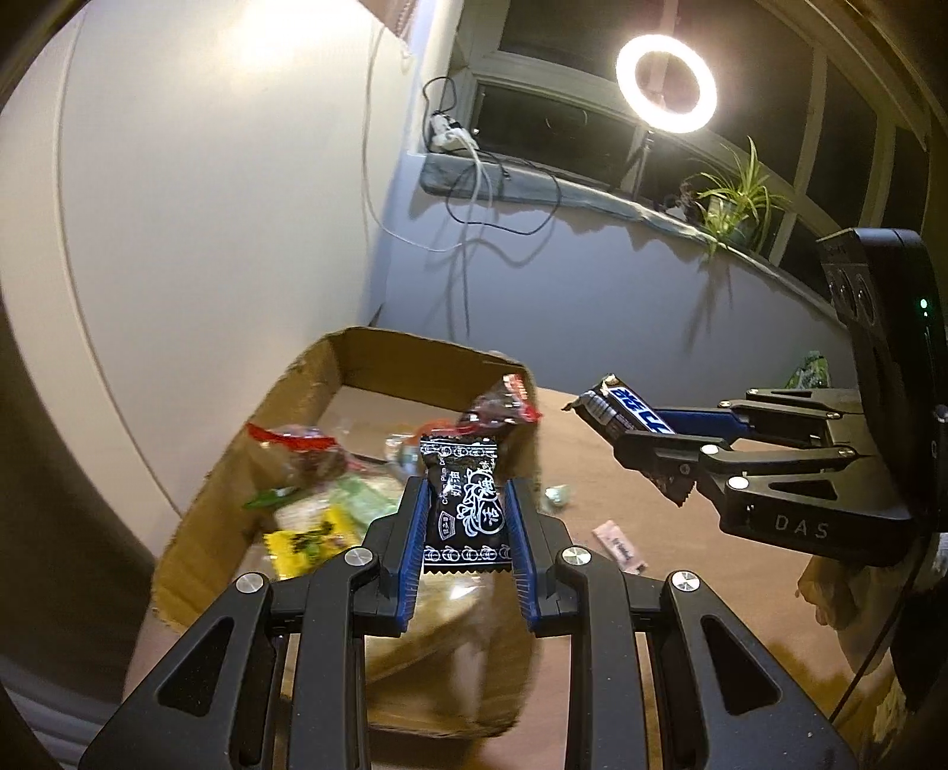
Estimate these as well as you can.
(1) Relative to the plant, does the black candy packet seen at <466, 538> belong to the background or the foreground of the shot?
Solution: The foreground.
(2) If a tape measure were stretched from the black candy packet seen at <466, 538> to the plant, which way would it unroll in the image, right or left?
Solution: Right.
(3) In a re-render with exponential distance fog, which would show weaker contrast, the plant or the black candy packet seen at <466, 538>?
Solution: The plant.
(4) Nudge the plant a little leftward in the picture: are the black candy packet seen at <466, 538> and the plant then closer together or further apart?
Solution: Closer together.
